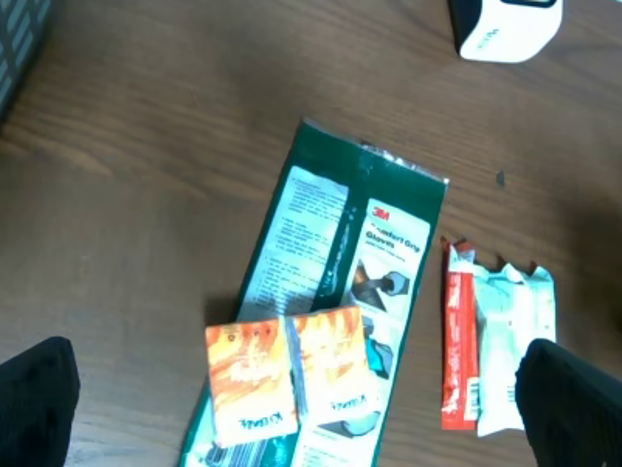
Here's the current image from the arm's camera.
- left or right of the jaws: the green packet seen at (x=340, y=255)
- Right
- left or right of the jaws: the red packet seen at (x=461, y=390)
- Right
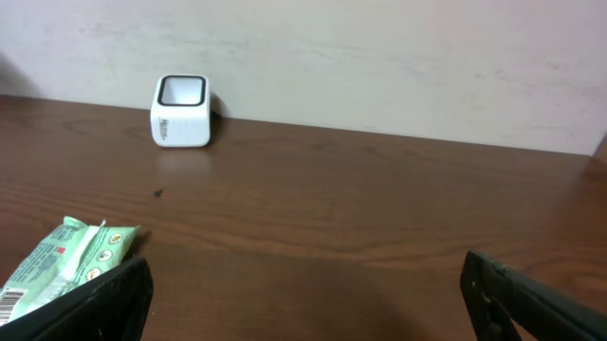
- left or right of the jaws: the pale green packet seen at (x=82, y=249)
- Left
